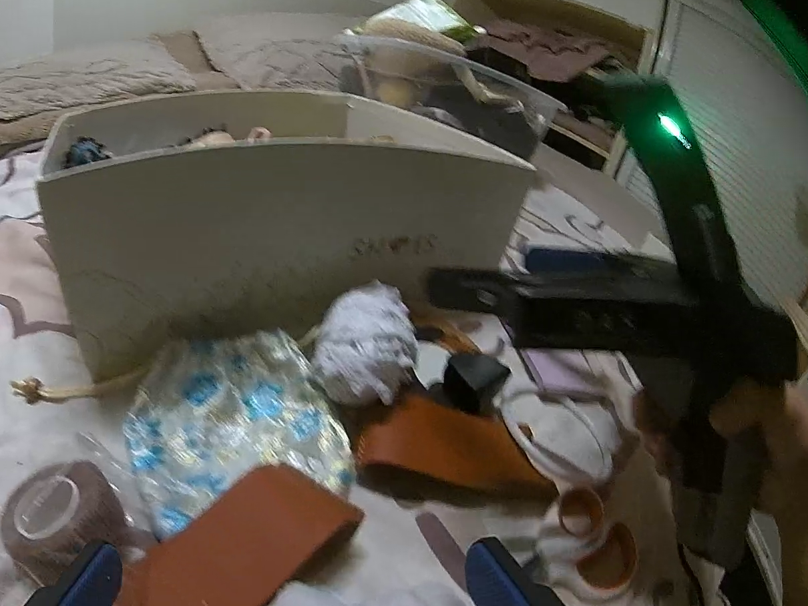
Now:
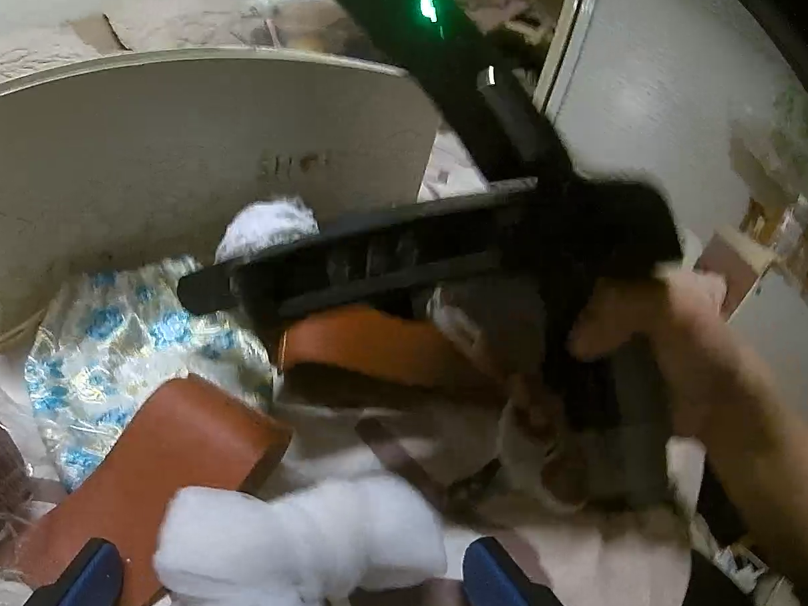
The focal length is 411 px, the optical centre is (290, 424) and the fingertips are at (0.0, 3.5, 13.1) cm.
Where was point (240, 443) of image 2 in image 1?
[319, 521]
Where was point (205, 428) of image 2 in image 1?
[292, 514]
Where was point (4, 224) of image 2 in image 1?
[111, 285]
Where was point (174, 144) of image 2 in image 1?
[276, 223]
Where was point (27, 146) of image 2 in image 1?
[135, 214]
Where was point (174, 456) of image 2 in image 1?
[262, 531]
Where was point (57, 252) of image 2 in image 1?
[158, 313]
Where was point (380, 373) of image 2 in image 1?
[447, 478]
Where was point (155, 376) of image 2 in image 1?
[246, 446]
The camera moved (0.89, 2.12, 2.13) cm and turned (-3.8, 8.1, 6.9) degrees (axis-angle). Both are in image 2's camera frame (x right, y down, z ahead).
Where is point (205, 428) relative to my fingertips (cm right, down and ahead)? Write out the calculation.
Same point in image 1: (292, 514)
Lens distortion: small
Without the rotation = (292, 514) rotated by (3.8, -8.1, -6.9) degrees = (243, 489)
Disparity in y = 489 - 428 = 61 px
Pixels from centre = 489 - 424 = 65 px
Depth = (focal length · move down - pixels from centre · move ahead) / disparity = (411 · 2.12 - 65 · 2.13) / 61 = (871.32 - 138.45) / 61 = 732.87 / 61 = 12.0 cm
Right of the camera = (x - centre x) · depth / focal length = (205 - 290) · 12.0 / 411 = -2.5 cm
Down from the camera = (y - centre y) · depth / focal length = (428 - 424) · 12.0 / 411 = 0.1 cm
From the fingertips = (right, down, depth) - fingertips = (-2.5, 0.1, 12.0) - (0.0, 3.5, 13.1) = (-2.5, -3.4, -1.1) cm
Between the fingers? no
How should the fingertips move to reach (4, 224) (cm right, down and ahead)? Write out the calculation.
Same point in image 1: (111, 285)
Lens distortion: too large to triangulate
Estimated depth ≈ 13.0 cm
Right of the camera ≈ -12.4 cm
Down from the camera ≈ -8.7 cm
From the fingertips = (right, down, depth) - fingertips = (-12.4, -8.7, 13.0) - (0.0, 3.5, 13.1) = (-12.4, -12.2, -0.1) cm
Between the fingers? no
